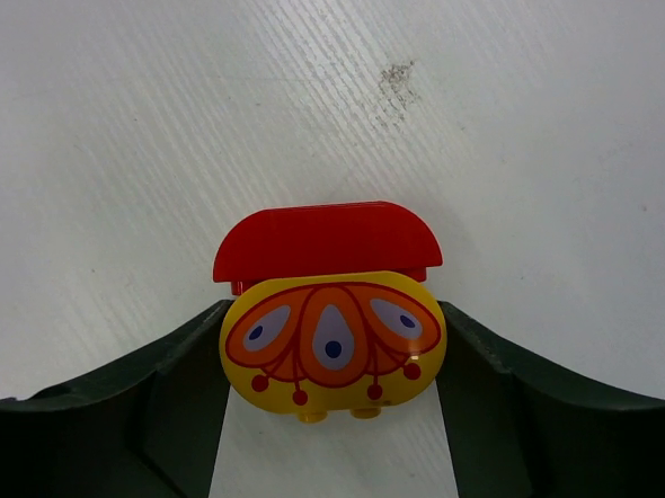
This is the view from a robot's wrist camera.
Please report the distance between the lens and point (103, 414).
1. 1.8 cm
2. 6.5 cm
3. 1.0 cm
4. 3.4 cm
2
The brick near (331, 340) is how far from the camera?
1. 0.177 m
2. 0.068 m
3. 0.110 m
3
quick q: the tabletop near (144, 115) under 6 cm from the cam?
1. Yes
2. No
2
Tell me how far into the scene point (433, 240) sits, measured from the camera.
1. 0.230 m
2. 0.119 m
2
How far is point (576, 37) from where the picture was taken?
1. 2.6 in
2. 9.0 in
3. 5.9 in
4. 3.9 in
3
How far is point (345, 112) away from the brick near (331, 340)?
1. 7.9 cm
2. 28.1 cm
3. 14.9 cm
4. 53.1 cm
1
